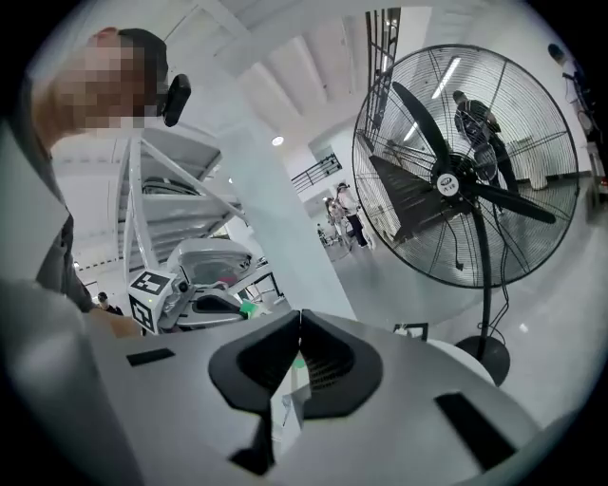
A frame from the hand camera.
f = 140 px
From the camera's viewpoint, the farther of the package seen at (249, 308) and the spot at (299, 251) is the spot at (299, 251).
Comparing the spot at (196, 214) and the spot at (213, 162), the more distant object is the spot at (213, 162).
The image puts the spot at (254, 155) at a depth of 601 millimeters.
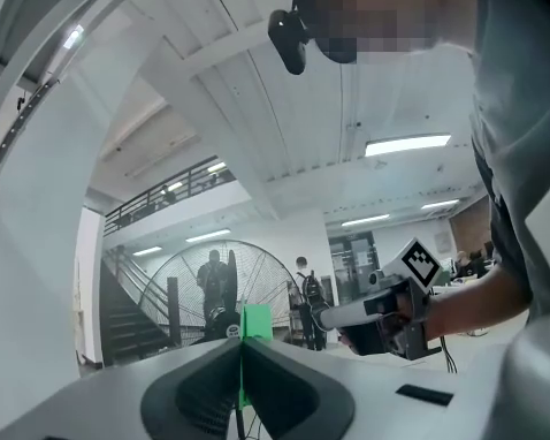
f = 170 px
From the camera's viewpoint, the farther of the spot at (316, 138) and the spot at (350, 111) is the spot at (316, 138).
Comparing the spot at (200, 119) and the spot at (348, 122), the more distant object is the spot at (348, 122).
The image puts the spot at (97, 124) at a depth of 315 millimeters.
